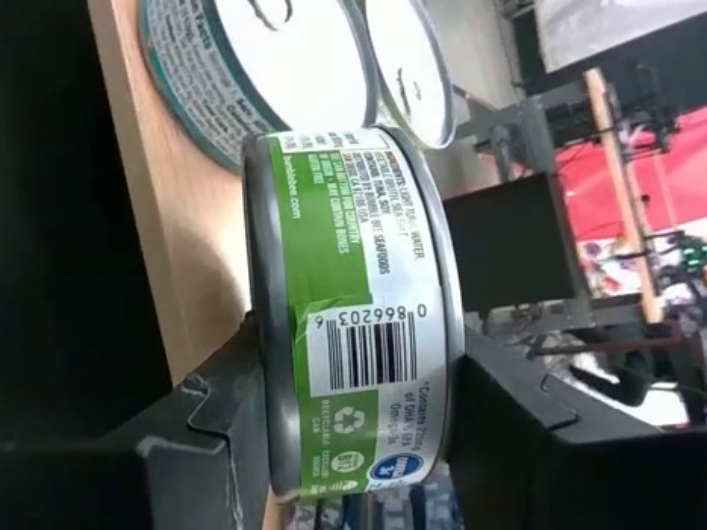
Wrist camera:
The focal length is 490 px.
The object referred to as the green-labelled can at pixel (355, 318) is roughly 0.066 m long.
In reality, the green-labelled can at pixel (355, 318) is 0.033 m wide.
